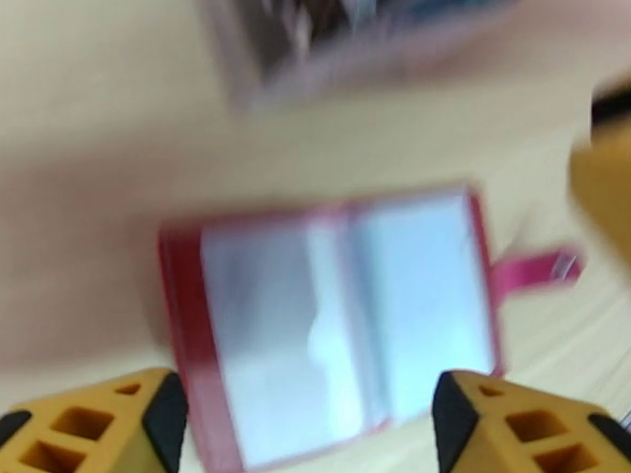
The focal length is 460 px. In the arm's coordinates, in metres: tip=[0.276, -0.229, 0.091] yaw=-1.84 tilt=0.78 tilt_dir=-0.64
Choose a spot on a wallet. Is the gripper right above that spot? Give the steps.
Wallet: pixel (332, 317)
Going straight down, the gripper lands at: (239, 343)
Gap right in the image ≈ 0.038 m
Gap up in the image ≈ 0.009 m
Image right, in the arm's axes = (cos(yaw), sin(yaw)) = (cos(-1.84), sin(-1.84)) = (-0.266, -0.964)
Image up, in the arm's axes = (-sin(yaw), cos(yaw)) = (0.964, -0.266)
Move = gap right × image right + gap up × image up = 0.038 × (-0.266, -0.964) + 0.009 × (0.964, -0.266) = (-0.001, -0.039) m
Target = tip + move = (0.276, -0.229) + (-0.001, -0.039) = (0.275, -0.268) m
Distance to move = √((-0.001)² + (-0.039)²) = 0.039 m
Lined up (within 0.02 m)? 0.039 ≥ 0.02, so no
